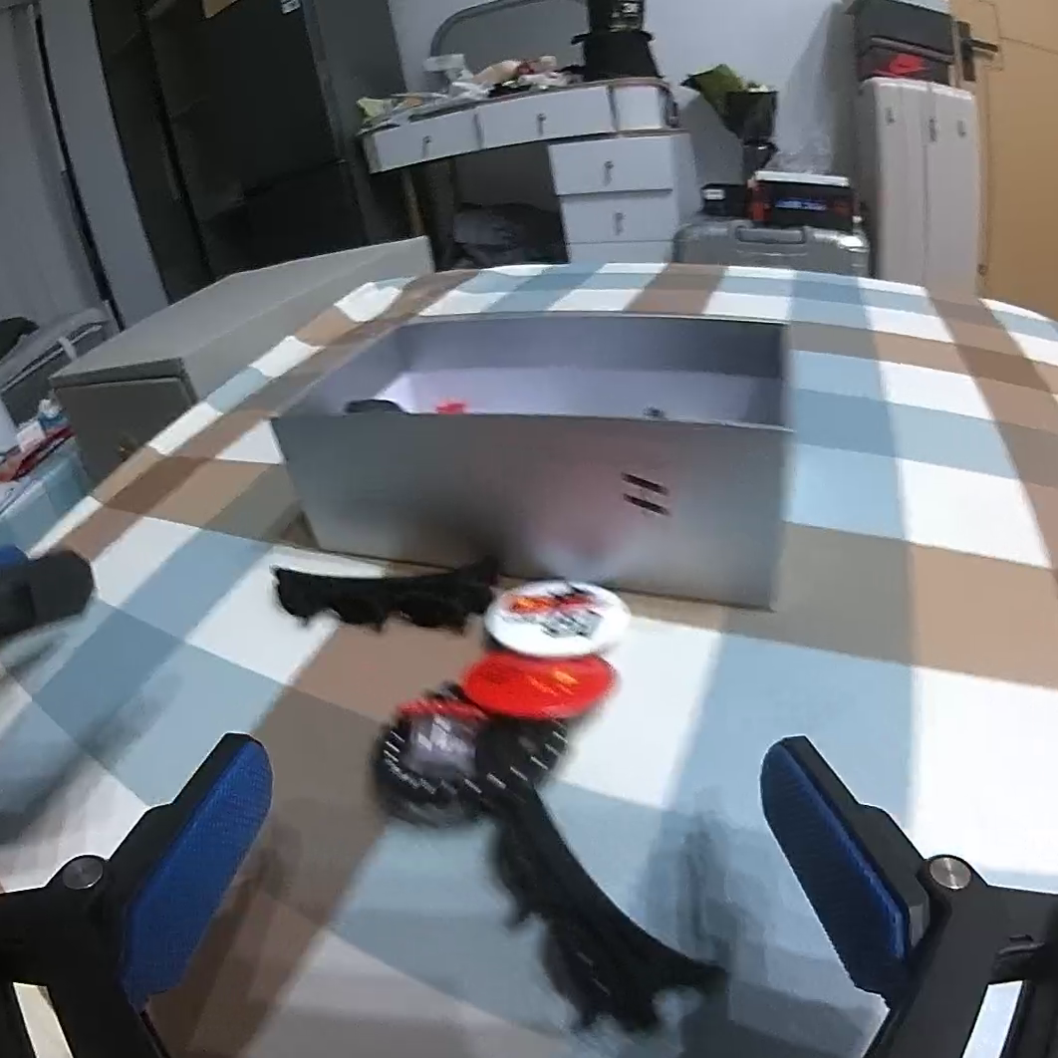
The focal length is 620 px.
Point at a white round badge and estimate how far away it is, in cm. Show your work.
Location: (549, 621)
Edge pixels: (485, 619), (631, 619)
Span in the image = 631 - 485 = 146 px
Actual span ≈ 4.5 cm
Depth = focal length · actual span / span in the image = 620 · 4.5 / 146 = 19.1 cm
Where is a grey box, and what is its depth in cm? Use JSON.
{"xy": [621, 450], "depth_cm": 17.0}
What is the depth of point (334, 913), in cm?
13.0
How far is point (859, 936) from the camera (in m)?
0.07
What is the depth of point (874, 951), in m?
0.06
